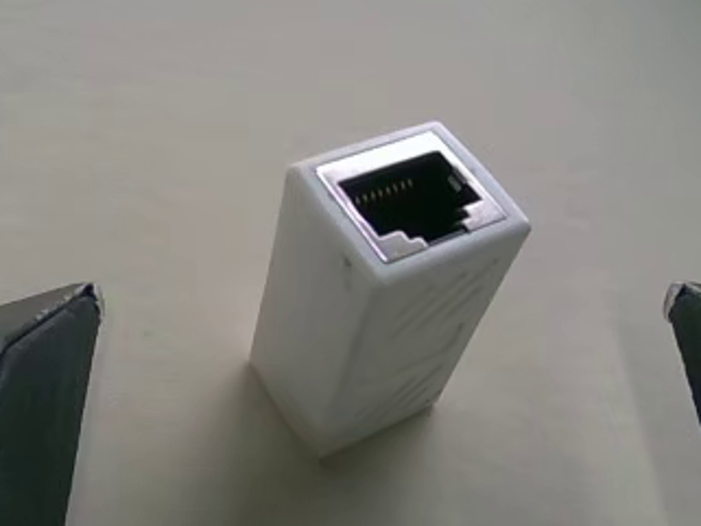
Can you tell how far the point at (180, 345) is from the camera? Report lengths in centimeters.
I'd say 11.2 cm.
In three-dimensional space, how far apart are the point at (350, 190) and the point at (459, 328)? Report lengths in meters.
I get 0.022 m.
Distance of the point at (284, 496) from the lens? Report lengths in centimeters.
Roughly 10.1 cm from the viewpoint.
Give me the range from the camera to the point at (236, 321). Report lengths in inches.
4.6 in.
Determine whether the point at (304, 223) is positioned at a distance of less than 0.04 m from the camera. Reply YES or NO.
NO
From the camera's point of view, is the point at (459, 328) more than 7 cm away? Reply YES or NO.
YES
